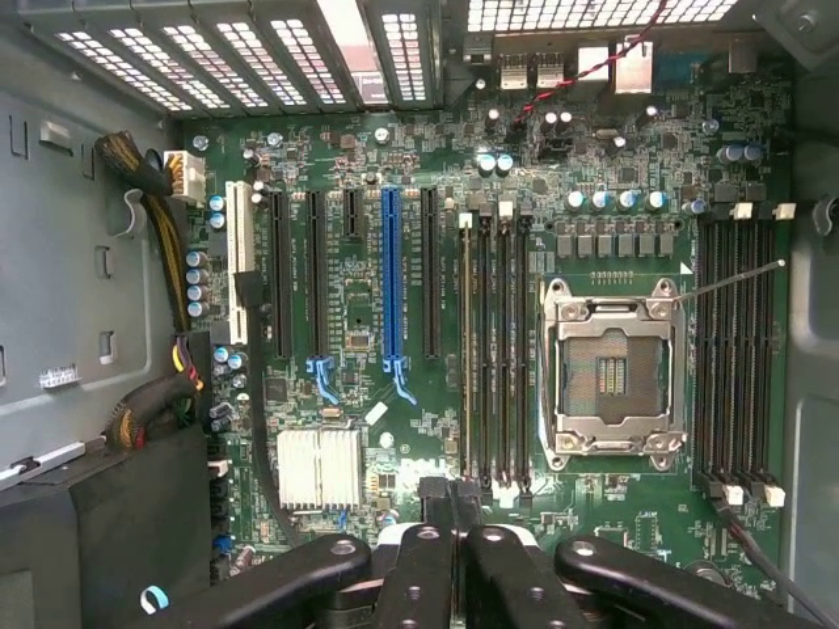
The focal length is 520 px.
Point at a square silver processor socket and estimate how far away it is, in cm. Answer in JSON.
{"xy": [611, 375], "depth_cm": 27.5}
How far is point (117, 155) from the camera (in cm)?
21.7
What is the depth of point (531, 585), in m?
0.086
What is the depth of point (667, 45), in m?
0.246
